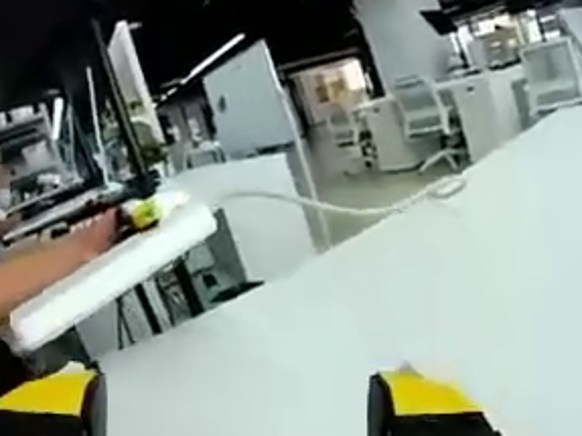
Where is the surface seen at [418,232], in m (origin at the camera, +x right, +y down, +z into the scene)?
(0.151, 0.018, 0.489)

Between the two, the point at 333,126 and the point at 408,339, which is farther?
the point at 333,126

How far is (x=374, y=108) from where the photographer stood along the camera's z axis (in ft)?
14.155

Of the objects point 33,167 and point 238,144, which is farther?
point 33,167

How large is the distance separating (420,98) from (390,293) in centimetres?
376.3

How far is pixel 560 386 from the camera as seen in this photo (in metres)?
0.188

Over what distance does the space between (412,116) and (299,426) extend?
3936 mm

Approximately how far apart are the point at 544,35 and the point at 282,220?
130.42 inches

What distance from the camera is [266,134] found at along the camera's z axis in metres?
2.489

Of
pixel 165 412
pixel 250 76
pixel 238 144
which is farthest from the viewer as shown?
pixel 238 144

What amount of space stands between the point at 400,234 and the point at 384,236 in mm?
21

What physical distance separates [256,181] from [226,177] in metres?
0.148

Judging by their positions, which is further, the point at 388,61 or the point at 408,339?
the point at 388,61

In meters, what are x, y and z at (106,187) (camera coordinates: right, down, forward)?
(-0.370, -0.058, 0.802)

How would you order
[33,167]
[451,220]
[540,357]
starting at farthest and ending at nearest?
[33,167]
[451,220]
[540,357]

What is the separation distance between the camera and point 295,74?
4963mm

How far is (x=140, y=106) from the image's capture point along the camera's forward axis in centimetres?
318.1

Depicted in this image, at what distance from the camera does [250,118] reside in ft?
8.478

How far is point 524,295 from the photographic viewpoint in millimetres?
287

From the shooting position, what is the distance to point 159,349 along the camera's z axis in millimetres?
385

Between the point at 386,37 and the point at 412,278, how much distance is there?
19.158 ft

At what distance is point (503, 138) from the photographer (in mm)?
3262

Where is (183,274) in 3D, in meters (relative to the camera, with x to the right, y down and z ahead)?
(-0.267, 0.145, 1.044)
